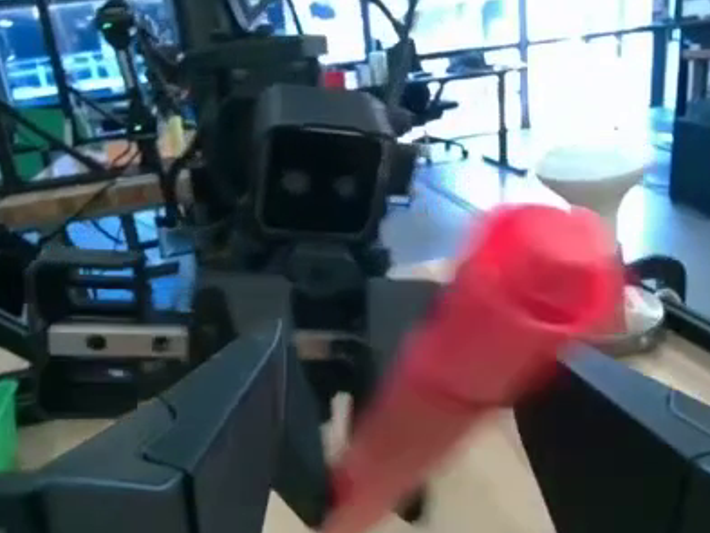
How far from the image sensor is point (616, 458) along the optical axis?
7.3 cm

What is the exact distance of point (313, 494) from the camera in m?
0.139

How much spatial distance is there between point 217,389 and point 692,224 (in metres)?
3.346

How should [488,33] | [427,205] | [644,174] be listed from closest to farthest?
1. [644,174]
2. [427,205]
3. [488,33]

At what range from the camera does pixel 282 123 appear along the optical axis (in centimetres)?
19.6

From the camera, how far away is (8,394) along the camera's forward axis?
45.1 centimetres

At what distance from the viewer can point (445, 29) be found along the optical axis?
4036mm

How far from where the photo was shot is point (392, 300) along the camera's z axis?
0.646ft

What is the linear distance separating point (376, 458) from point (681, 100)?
13.051ft

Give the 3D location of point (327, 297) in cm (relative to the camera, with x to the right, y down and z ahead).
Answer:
(-1.0, 1.1, 20.9)

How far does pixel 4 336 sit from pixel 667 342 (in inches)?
22.21

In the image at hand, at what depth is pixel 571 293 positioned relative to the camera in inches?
2.92

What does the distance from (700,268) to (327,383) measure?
272.5cm

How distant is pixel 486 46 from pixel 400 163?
4.238 m

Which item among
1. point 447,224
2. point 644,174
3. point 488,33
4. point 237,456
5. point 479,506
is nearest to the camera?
point 237,456

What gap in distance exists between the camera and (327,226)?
0.222 metres

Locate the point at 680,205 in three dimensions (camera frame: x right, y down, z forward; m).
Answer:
(1.779, -0.337, 3.205)

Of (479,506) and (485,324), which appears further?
(479,506)

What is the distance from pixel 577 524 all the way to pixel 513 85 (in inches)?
176.47

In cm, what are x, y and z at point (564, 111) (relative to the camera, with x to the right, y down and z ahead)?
(154.7, -114.9, 431.4)

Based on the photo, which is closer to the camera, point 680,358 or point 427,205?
point 680,358

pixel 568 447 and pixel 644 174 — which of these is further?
pixel 644 174

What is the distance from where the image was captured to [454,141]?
4239 millimetres
